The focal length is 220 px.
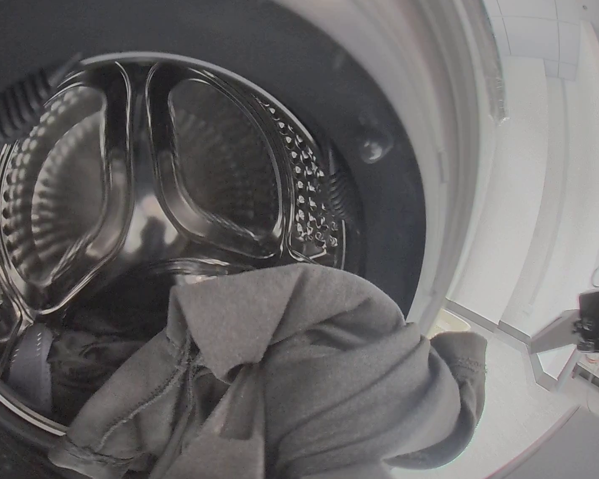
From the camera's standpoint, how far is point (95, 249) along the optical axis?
21.3 cm

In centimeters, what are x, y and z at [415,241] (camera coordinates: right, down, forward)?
(6.6, 0.1, 11.7)

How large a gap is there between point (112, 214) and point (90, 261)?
77 millimetres

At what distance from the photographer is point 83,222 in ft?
0.643

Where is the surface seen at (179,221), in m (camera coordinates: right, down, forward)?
(-0.164, -0.026, 0.272)

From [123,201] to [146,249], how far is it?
3.02 inches

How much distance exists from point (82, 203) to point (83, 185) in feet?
0.078

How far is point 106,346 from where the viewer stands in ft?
0.629

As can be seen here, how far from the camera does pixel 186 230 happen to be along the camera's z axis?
11.11 inches

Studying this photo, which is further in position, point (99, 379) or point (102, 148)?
point (102, 148)

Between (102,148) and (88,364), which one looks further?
(102,148)

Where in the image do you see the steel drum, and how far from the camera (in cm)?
[146, 188], 23.6 cm

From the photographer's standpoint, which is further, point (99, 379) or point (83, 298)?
point (83, 298)

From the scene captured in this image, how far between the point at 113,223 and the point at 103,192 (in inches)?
1.66

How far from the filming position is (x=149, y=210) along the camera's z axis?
0.247m

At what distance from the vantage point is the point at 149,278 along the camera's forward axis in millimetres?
274

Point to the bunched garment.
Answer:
(289, 372)

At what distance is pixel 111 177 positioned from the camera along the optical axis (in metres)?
0.206

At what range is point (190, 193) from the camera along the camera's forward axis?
0.279 meters
